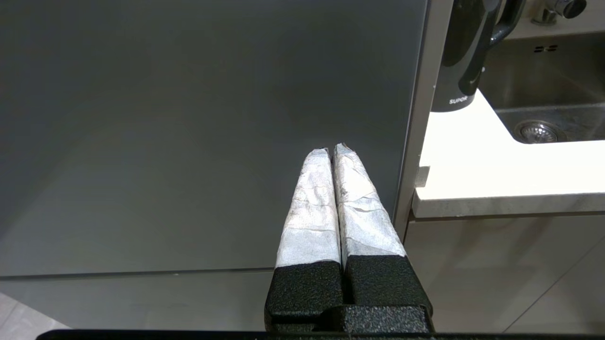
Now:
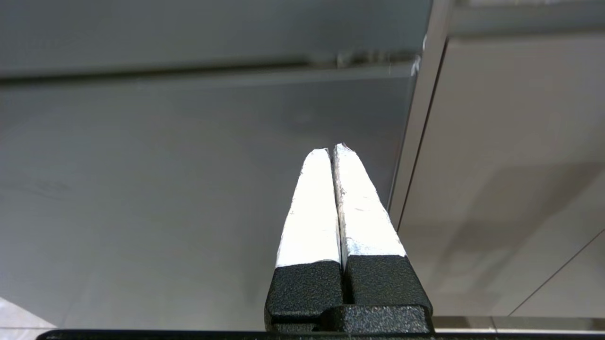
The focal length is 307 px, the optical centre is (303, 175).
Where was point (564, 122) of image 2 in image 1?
[493, 253]
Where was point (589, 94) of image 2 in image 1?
[504, 242]
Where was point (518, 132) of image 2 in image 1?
[464, 257]
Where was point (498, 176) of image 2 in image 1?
[456, 276]
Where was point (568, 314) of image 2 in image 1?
out of view
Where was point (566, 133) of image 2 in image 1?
[496, 257]
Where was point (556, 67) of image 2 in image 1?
[479, 233]
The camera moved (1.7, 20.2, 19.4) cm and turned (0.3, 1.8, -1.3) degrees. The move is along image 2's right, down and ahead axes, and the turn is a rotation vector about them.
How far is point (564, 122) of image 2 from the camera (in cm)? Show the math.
Same point in image 1: (493, 253)
Lens distortion: small
Without the rotation = (493, 253) rotated by (-0.3, -1.8, 1.3) degrees = (478, 257)
Shift in y = 257 − 122 = 135 px
Pixels from centre = 257 − 175 = 82 px
Depth = (focal length × move down − pixels from centre × move ahead) ÷ shift = (307 × 20.2 − 82 × 19.4) ÷ 135 = (6201.4 − 1590.8) ÷ 135 = 4610.6 ÷ 135 = 34.2 cm
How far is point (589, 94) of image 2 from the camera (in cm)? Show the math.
Same point in image 1: (504, 242)
Lens distortion: small
Without the rotation = (504, 242) rotated by (-0.3, -1.8, 1.3) degrees = (489, 247)
Shift in y = 247 − 94 = 153 px
Pixels from centre = 247 − 175 = 72 px
Depth = (focal length × move down − pixels from centre × move ahead) ÷ shift = (307 × 20.2 − 72 × 19.4) ÷ 153 = (6201.4 − 1396.8) ÷ 153 = 4804.6 ÷ 153 = 31.4 cm
